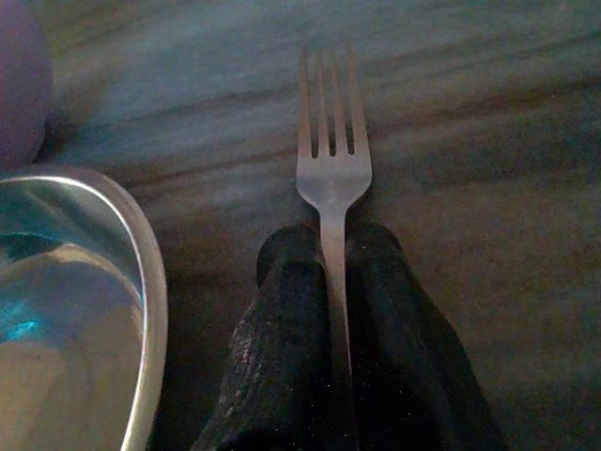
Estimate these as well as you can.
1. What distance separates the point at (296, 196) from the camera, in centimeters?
around 12.3 cm
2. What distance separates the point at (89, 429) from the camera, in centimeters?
around 9.8 cm
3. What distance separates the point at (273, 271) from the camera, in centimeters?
around 7.4 cm
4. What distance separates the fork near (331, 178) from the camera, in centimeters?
around 11.9 cm
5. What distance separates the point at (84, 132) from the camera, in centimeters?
around 18.2 cm
